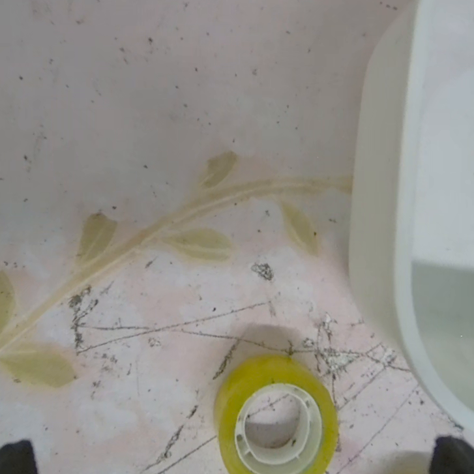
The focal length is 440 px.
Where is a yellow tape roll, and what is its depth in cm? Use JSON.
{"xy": [278, 471], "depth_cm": 17.5}
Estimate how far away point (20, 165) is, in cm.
17.5
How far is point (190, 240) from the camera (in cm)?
18.4
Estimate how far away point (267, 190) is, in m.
0.19
